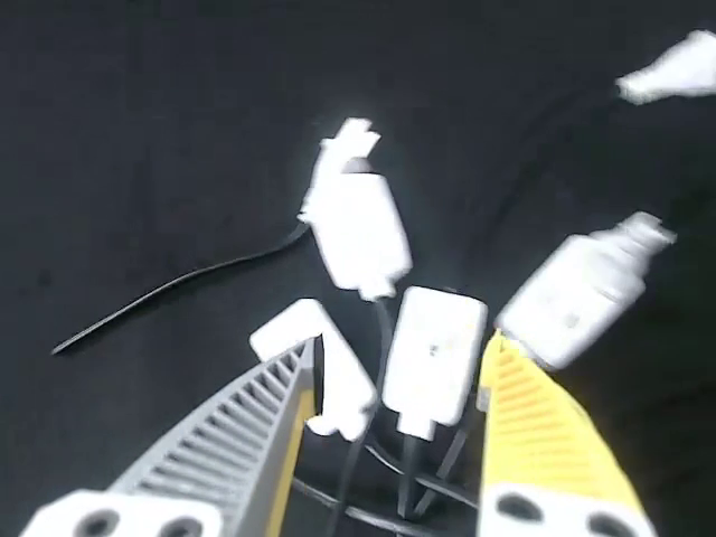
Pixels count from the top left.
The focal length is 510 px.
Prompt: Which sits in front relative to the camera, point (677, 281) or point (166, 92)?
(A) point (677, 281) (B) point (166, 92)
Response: (A) point (677, 281)

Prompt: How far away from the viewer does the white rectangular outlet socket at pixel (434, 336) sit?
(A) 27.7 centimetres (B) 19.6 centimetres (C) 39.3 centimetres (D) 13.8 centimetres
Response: (B) 19.6 centimetres

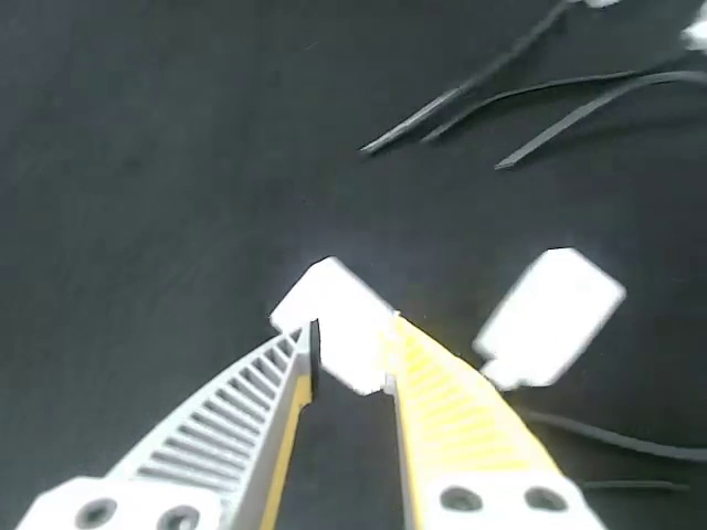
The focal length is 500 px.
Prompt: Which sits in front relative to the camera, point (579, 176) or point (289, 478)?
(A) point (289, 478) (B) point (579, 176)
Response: (A) point (289, 478)

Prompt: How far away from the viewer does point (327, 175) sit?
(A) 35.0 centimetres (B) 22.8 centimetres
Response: (B) 22.8 centimetres

